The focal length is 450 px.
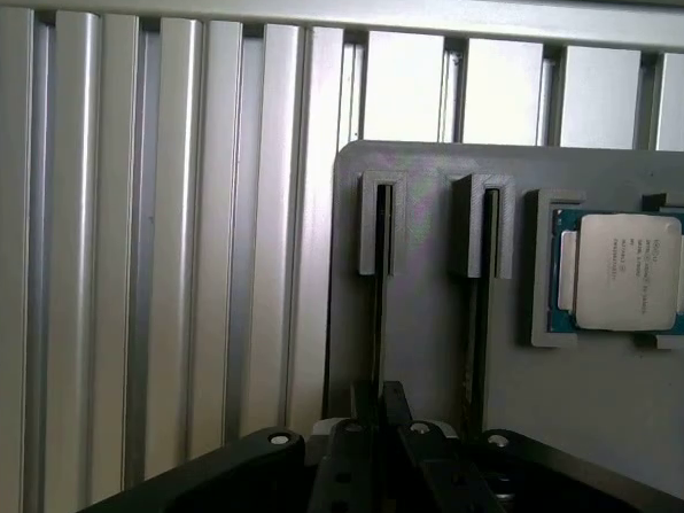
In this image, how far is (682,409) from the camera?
176 millimetres

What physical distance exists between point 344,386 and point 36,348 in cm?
12.4

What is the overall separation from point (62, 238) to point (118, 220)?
0.02 m

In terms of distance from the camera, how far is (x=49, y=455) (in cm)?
17.6

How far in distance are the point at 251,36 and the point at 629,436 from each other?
21.9cm

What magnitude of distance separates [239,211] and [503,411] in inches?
5.11

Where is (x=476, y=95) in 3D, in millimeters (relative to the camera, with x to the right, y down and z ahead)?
(53, -64, 180)

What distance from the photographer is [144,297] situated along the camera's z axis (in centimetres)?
18.0

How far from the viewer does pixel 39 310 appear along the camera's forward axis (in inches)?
6.98

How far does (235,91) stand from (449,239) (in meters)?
0.10

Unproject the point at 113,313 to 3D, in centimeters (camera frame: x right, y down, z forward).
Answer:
(-9.1, 2.3, 17.7)

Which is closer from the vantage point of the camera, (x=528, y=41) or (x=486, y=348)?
(x=486, y=348)

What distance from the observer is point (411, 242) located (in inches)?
6.78

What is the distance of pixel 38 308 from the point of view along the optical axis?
0.18 meters

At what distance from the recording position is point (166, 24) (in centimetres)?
17.5

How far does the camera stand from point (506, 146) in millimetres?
173

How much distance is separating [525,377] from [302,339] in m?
0.09

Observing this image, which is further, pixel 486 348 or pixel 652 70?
pixel 652 70

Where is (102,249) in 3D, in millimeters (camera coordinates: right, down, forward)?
(-94, -3, 177)

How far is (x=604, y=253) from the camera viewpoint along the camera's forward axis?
16.0cm
